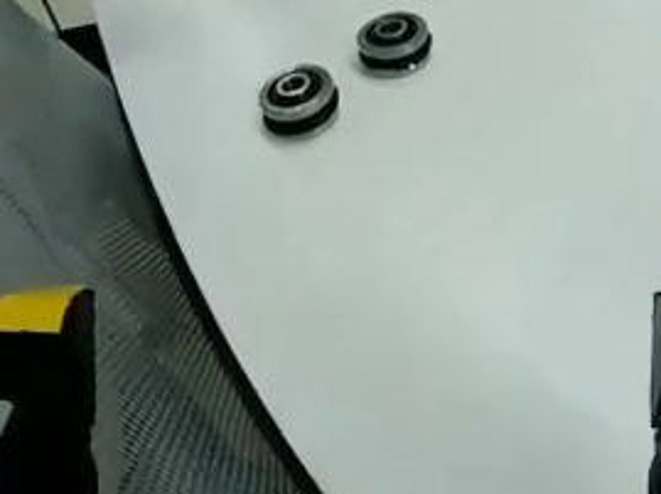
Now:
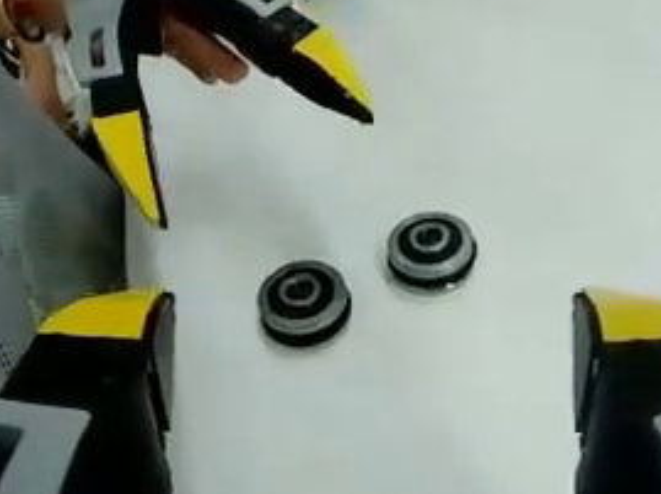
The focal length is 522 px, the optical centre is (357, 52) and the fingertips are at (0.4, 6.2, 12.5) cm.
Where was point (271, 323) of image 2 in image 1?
[270, 115]
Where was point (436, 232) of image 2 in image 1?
[395, 24]
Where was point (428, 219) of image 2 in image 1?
[388, 17]
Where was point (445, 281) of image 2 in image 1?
[408, 61]
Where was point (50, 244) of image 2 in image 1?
[56, 123]
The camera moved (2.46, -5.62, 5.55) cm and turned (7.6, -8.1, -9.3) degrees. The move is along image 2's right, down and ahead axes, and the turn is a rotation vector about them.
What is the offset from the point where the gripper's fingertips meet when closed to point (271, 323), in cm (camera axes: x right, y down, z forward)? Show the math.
In image 1: (270, 115)
Lens distortion: too large to triangulate
Depth ≈ 20.8 cm
Right of the camera ≈ -3.8 cm
Down from the camera ≈ 12.1 cm
Offset = (right, down, depth) − fingertips = (-3.8, 12.1, 20.8) − (0.4, 6.2, 12.5) = (-4.2, 5.9, 8.3) cm
If I closed now, would that point be between the fingertips? no
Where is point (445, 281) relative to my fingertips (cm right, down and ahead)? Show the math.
In image 1: (408, 61)
Lens distortion: too large to triangulate
Depth ≈ 22.3 cm
Right of the camera ≈ 4.1 cm
Down from the camera ≈ 10.6 cm
Offset = (right, down, depth) − fingertips = (4.1, 10.6, 22.3) − (0.4, 6.2, 12.5) = (3.7, 4.4, 9.8) cm
If I closed now, would that point be between the fingertips? no
